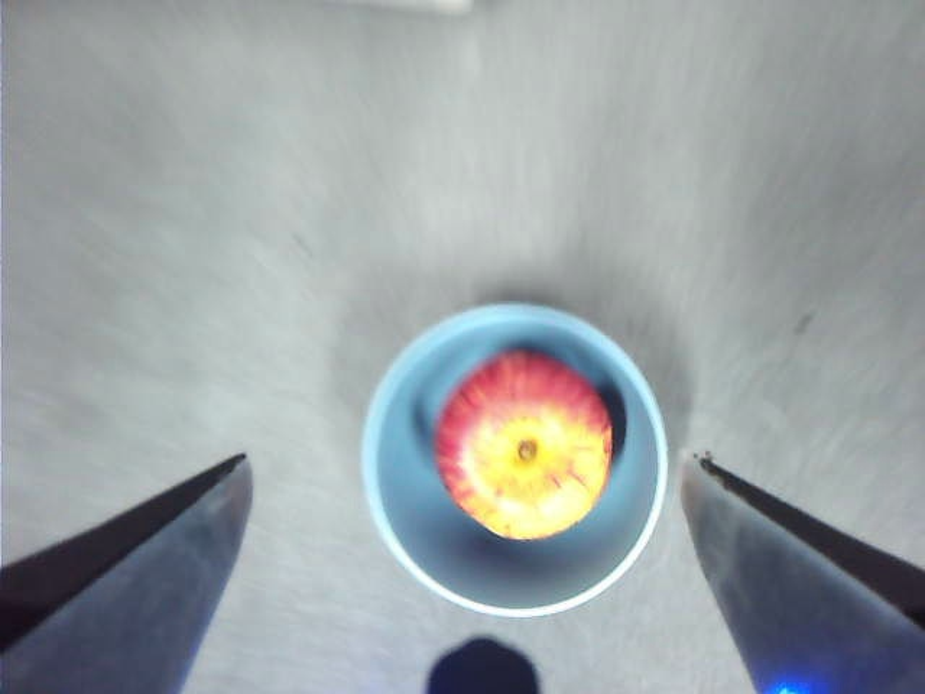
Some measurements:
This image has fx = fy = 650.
L/R of the apple near (525, 433) w.r.t. gripper: right
fingertip approach distance the apple near (525, 433): 0.13 m
